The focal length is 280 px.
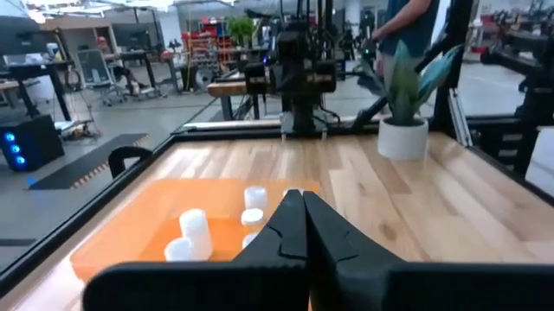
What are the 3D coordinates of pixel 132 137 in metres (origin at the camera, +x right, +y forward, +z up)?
(-1.708, 3.252, 0.236)

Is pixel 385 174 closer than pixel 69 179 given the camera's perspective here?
Yes

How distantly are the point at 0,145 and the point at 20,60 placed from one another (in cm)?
123.5

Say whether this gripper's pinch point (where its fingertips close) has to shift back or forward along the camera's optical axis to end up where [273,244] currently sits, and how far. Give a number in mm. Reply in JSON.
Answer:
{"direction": "back", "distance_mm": 44}

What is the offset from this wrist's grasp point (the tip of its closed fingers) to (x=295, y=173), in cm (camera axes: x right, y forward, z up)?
(2.3, 46.3, -1.2)

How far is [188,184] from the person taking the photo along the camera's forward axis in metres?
0.439

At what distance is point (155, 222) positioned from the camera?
0.422m

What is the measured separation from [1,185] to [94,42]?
2730 millimetres

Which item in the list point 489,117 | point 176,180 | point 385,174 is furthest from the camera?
point 489,117

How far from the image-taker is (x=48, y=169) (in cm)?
268.9

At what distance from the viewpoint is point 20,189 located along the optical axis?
233.5 cm

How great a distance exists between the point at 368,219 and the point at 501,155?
57.9cm

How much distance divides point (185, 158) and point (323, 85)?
1.222ft

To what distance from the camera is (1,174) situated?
264.5 centimetres

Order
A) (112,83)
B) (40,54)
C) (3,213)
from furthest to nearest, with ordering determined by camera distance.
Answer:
(112,83)
(40,54)
(3,213)

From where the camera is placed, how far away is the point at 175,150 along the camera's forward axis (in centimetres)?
74.4

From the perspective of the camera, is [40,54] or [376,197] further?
[40,54]

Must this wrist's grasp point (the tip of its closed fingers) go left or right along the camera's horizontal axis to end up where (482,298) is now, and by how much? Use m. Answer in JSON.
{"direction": "right", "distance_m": 0.016}

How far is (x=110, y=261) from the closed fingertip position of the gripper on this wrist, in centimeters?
32.9

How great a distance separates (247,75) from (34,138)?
3170mm

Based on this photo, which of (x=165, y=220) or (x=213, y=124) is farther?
(x=213, y=124)

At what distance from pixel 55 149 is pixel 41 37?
156.6 centimetres

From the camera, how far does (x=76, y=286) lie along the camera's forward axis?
0.332m

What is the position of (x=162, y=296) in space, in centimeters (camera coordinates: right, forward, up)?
(-1.5, 3.6, -1.8)

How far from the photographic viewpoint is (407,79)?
0.542 meters

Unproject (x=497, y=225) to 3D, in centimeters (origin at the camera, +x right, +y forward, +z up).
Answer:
(30.3, 38.5, -9.3)

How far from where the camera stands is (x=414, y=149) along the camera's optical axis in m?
0.581
